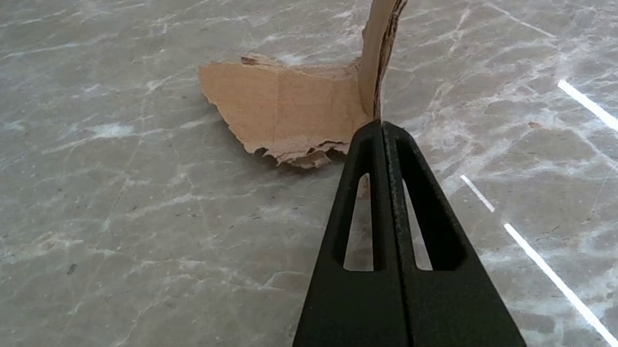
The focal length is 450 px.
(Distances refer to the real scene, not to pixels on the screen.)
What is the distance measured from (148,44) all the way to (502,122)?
0.489 feet

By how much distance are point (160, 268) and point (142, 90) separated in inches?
3.16

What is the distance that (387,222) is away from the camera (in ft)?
0.301

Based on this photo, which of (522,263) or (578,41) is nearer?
(522,263)

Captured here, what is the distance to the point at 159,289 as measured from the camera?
128 millimetres

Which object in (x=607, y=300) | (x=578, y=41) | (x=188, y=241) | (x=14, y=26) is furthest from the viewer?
(x=14, y=26)

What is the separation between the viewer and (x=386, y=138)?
0.391 feet

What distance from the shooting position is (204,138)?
161mm

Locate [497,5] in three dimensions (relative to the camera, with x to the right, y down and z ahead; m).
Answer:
(0.083, -0.074, 0.190)

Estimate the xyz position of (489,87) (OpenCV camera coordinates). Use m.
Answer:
(0.066, -0.031, 0.161)

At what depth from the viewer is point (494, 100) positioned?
0.515 feet

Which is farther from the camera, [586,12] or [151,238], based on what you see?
[586,12]

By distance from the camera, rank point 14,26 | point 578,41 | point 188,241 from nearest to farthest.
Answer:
point 188,241 < point 578,41 < point 14,26

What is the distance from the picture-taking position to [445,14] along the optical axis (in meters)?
0.190

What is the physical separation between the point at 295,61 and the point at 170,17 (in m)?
0.070

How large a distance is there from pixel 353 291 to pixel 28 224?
11.7 centimetres

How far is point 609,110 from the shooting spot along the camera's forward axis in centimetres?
14.8

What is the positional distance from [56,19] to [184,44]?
72mm

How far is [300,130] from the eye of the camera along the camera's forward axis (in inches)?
5.81

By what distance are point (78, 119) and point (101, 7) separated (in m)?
0.078

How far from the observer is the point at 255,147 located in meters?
0.145

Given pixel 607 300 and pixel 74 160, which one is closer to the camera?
pixel 607 300

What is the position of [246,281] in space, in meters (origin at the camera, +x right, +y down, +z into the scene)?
(-0.017, 0.030, 0.127)
